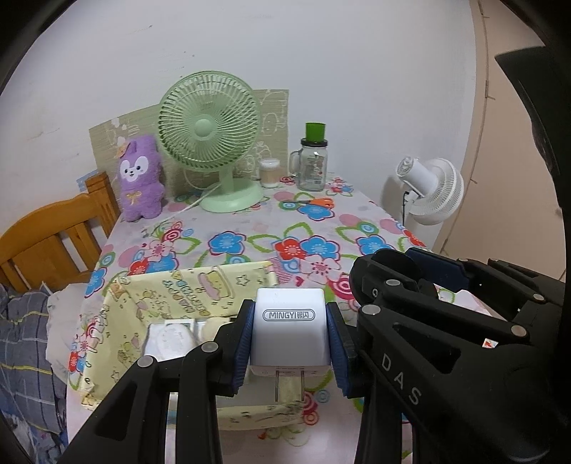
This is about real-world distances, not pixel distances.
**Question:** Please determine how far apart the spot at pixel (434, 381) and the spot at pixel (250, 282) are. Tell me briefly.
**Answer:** roughly 21.5cm

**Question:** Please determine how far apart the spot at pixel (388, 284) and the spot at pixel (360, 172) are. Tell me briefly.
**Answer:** roughly 78.7cm

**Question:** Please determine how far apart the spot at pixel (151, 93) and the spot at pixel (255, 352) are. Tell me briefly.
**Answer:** roughly 64.5cm

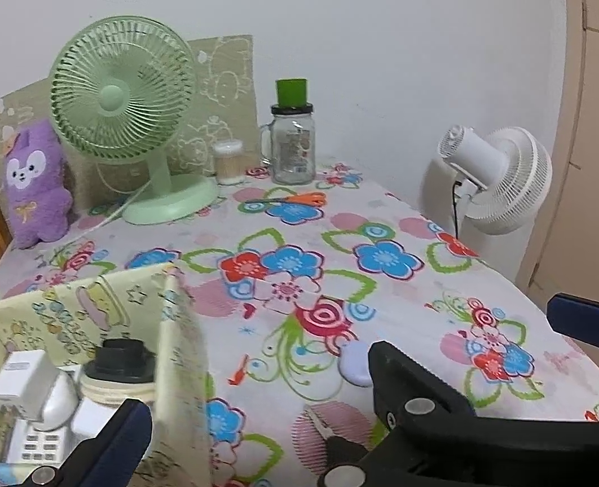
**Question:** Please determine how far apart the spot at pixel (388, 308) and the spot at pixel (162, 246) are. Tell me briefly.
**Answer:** roughly 30.5cm

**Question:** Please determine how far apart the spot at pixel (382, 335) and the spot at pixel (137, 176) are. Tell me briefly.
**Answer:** roughly 56.1cm

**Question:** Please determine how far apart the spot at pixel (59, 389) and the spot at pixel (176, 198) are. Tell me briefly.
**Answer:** roughly 39.4cm

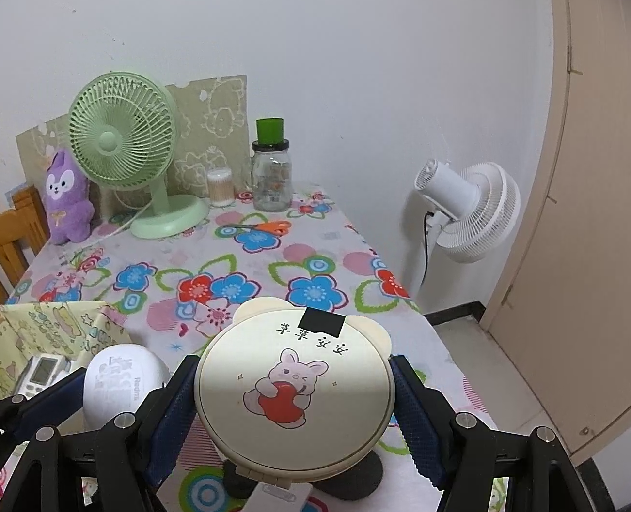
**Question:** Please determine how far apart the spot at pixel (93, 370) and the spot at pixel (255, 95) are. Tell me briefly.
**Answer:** roughly 63.8cm

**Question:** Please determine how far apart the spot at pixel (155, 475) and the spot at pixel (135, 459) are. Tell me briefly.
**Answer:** roughly 0.7cm

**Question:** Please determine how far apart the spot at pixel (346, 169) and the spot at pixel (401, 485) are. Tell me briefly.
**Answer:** roughly 70.0cm

